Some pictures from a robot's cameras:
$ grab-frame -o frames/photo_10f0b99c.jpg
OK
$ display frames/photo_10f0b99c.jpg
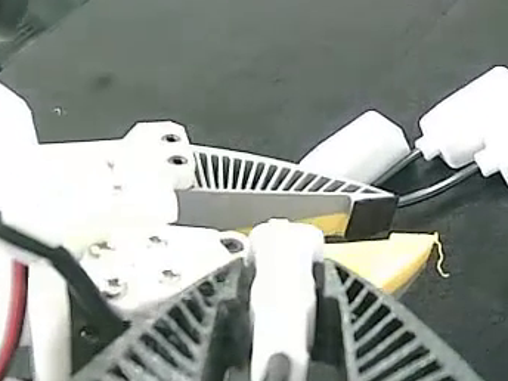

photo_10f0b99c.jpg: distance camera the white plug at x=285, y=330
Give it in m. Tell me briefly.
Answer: Roughly 0.115 m.
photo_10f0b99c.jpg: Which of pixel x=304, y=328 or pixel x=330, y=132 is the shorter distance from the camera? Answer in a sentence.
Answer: Pixel x=304, y=328 is in front.
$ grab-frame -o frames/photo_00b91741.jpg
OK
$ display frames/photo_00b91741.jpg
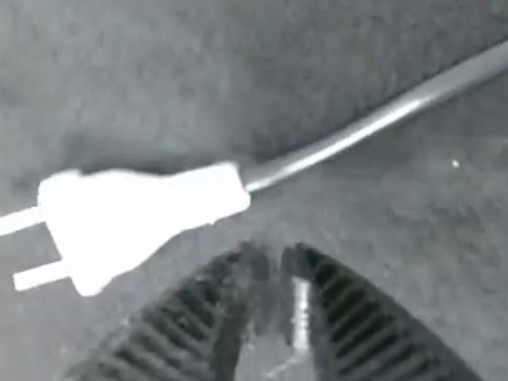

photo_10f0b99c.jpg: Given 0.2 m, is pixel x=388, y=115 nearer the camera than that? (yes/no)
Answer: no
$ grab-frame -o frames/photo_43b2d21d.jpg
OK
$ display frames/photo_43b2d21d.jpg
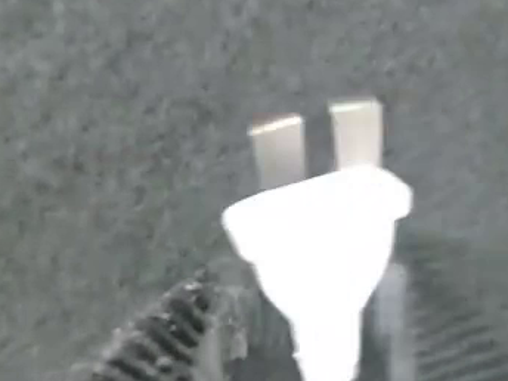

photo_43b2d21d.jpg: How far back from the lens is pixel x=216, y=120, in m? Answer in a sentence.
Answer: It's about 0.103 m away.
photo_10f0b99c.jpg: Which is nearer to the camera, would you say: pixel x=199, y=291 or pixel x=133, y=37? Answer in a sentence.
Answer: Pixel x=199, y=291 sits closer.
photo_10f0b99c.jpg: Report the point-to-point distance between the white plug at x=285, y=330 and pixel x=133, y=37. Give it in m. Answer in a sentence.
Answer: My estimate is 0.438 m.
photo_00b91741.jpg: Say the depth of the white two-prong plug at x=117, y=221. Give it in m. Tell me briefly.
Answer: Close to 0.137 m.
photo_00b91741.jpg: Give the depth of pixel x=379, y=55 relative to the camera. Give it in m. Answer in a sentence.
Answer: It's 0.117 m away.
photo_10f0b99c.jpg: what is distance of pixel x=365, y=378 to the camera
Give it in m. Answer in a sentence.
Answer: It's roughly 0.095 m from the lens.
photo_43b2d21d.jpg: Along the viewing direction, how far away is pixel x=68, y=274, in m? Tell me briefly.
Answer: Looks like 0.109 m.
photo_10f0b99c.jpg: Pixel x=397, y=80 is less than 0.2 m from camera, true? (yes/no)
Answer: no
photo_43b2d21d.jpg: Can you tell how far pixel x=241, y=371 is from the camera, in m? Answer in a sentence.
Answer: The camera is 0.116 m from pixel x=241, y=371.
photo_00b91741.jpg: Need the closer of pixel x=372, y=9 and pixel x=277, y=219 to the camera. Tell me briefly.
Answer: Going with pixel x=372, y=9.
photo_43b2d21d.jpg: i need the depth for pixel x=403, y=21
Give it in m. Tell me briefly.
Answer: Approximately 0.099 m.
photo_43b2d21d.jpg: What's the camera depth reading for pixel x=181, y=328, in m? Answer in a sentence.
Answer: I'd estimate 0.105 m.
